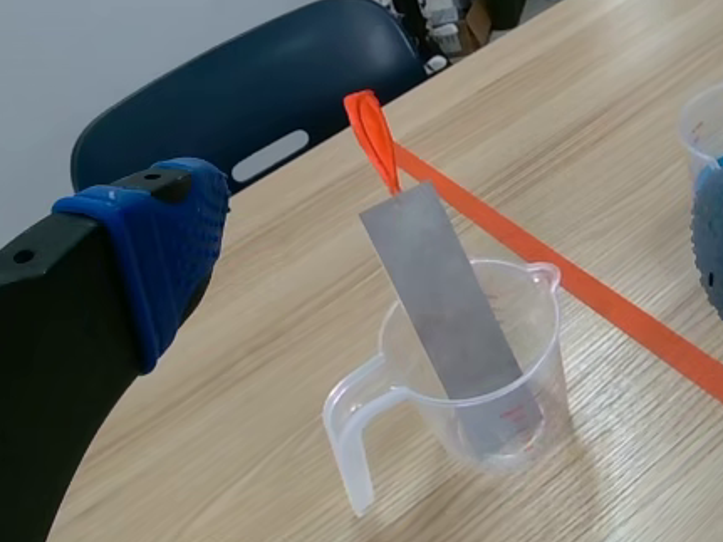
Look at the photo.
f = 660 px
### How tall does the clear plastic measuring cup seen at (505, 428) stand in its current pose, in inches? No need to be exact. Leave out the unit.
3

